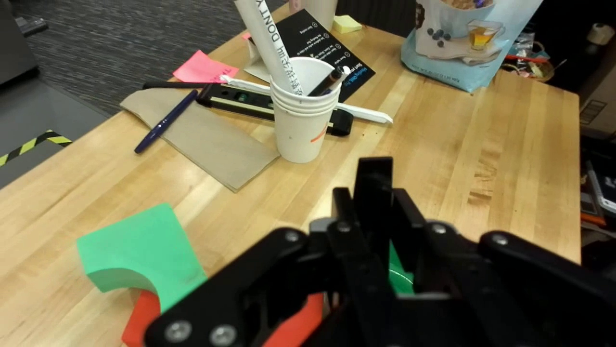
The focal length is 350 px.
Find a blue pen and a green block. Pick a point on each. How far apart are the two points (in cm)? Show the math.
Blue pen: at (167, 122), depth ≈ 48.2 cm
Green block: at (145, 246), depth ≈ 28.2 cm
Gap across the image ≈ 14.2 cm
Depth gap = 48.2 - 28.2 = 20.0 cm
Total distance = √(gap across the image² + depth gap²) = √(14.2² + 20.0²) = 24.5 cm
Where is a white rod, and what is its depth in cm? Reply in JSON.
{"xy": [269, 44], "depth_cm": 32.2}
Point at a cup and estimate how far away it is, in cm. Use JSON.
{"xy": [301, 135], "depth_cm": 41.6}
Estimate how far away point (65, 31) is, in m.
2.770
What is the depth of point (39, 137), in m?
1.940
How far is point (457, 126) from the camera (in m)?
0.541
